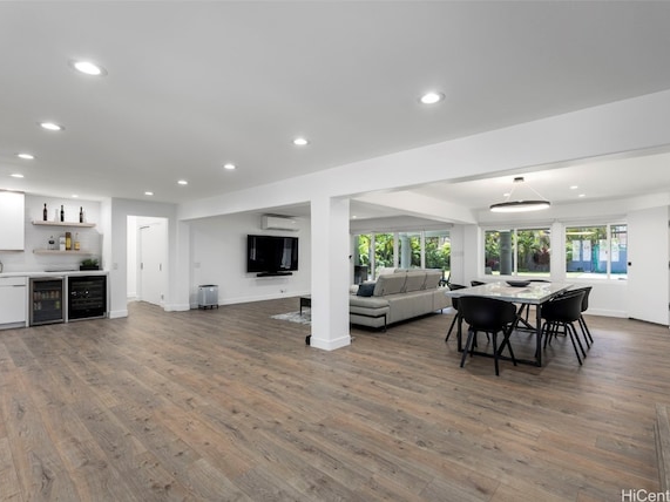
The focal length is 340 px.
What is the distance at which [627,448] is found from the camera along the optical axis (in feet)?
7.32

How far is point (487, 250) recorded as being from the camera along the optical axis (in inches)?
349

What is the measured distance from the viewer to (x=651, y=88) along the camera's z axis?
7.43 feet

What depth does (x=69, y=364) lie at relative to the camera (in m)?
4.07

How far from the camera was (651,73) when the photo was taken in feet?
6.82

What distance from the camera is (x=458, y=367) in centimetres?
385

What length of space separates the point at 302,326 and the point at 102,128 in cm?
412

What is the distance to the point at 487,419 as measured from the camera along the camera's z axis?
2.66 m

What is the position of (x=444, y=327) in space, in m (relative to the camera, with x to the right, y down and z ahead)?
(1.94, 1.36, 6.00)

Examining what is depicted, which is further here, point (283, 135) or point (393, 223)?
point (393, 223)

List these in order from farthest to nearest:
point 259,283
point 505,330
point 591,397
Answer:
point 259,283 → point 505,330 → point 591,397

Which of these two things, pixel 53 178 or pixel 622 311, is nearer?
pixel 53 178

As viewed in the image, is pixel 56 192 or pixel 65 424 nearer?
pixel 65 424

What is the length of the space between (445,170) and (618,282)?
6121mm

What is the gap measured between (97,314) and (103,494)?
6.14 m

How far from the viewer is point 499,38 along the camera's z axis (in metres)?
1.78

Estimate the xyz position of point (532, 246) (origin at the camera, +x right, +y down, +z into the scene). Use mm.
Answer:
(4815, -106, 8201)

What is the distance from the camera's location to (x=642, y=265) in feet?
20.8

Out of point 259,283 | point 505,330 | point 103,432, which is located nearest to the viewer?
point 103,432

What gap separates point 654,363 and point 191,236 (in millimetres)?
8472

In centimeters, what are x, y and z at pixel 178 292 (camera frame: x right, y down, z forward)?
(-356, 95, 788)

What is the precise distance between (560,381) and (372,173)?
9.86 feet

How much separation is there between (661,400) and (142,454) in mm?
4197
